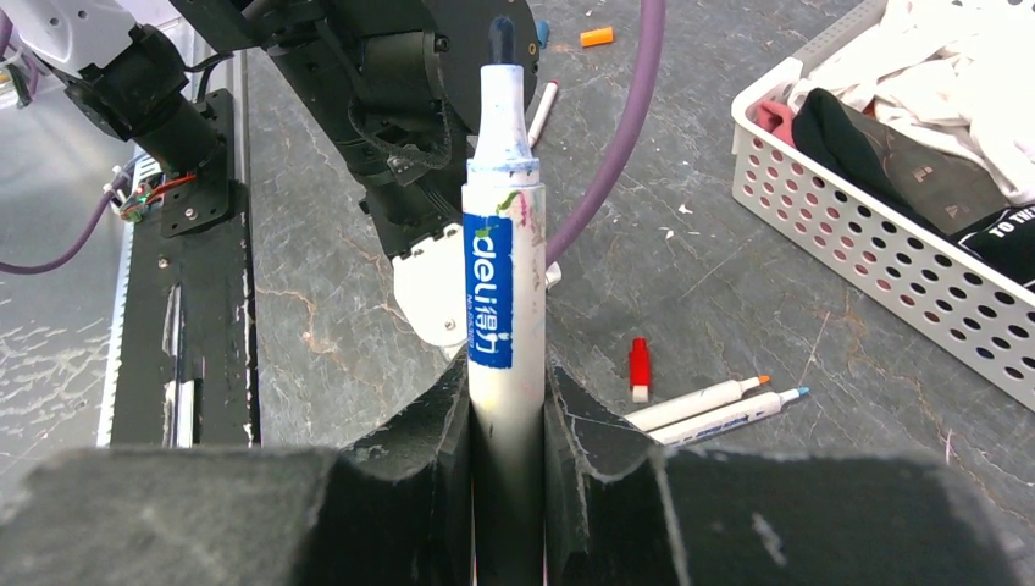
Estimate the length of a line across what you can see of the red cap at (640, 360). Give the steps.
True span ≈ 3.0 cm
Edge pixels: (640, 338), (640, 385)
Span in the image = 385 - 338 = 47 px
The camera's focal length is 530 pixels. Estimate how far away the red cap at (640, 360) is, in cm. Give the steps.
Distance = focal length * true span / span in the image = 530 * 3.0 / 47 = 33.8 cm
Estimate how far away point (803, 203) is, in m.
0.325
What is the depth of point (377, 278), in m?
0.424
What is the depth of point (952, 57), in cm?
30.0
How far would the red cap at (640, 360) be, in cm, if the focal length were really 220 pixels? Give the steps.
Distance = focal length * true span / span in the image = 220 * 3.0 / 47 = 14.0 cm
